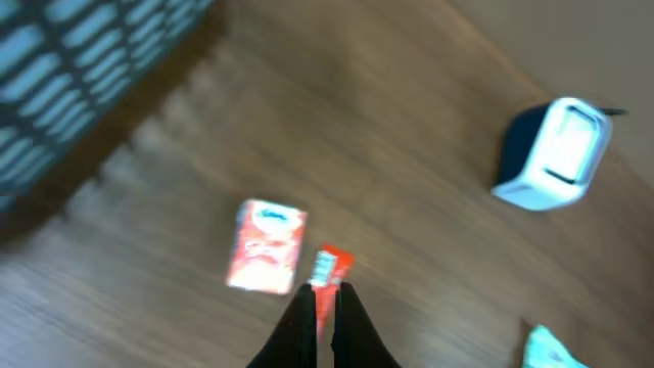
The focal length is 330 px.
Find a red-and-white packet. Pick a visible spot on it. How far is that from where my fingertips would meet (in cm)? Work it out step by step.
Where the fingertips would meet: pixel (324, 302), depth ≈ 9.5 cm
Red-and-white packet: pixel (271, 221), depth ≈ 29.1 cm
Forward = object depth - fingertip depth = 29.1 - 9.5 = 19.6 cm
Right of the fingertips ≈ -4.9 cm
Down from the fingertips ≈ -0.2 cm
Straight-line distance = √(forward² + right² + down²) = √(19.6² + (-4.9)² + (-0.2)²) = 20.2 cm
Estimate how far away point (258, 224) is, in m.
0.287
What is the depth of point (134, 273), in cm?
27.1
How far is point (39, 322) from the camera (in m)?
0.245
